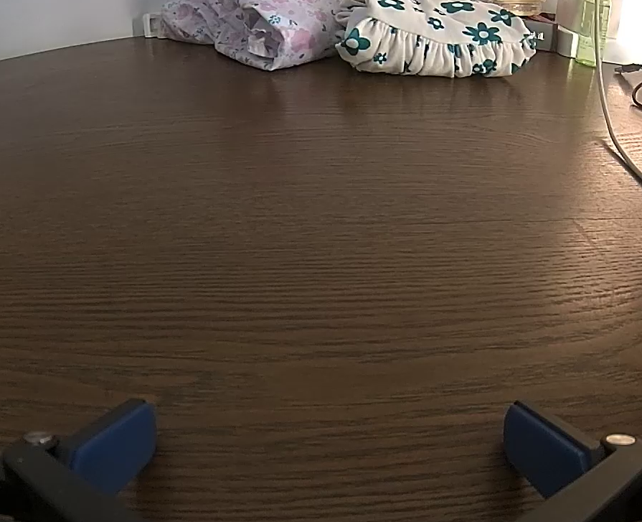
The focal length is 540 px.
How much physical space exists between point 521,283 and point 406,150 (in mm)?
132

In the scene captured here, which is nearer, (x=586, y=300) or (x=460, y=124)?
(x=586, y=300)

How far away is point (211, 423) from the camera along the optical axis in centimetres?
15.7

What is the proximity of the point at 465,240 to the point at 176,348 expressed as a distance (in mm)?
136

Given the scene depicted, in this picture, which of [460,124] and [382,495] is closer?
[382,495]

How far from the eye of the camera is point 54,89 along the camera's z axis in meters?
0.451

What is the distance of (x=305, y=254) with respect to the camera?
0.751 feet

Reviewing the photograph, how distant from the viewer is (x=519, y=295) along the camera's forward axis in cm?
20.5

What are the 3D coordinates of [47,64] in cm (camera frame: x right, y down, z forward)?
(-32.3, -23.3, 54.0)

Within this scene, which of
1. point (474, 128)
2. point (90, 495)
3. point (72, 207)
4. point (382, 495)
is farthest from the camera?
point (474, 128)

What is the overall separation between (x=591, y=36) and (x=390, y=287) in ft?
1.622

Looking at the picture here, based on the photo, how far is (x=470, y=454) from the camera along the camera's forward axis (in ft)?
0.483

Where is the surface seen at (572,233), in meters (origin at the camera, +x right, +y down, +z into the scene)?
(0.124, -0.014, 0.243)

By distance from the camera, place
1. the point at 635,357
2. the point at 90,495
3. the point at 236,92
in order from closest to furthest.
1. the point at 90,495
2. the point at 635,357
3. the point at 236,92

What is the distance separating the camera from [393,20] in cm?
40.7

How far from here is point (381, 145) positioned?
0.320 meters

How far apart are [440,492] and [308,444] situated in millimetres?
41

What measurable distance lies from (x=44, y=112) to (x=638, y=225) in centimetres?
44.7

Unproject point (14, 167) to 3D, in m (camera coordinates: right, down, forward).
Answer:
(-0.206, -0.064, 0.312)

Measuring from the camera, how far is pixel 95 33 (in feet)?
2.088

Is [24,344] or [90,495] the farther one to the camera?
[24,344]

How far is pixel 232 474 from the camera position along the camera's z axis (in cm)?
14.2

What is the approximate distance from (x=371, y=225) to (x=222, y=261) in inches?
2.81
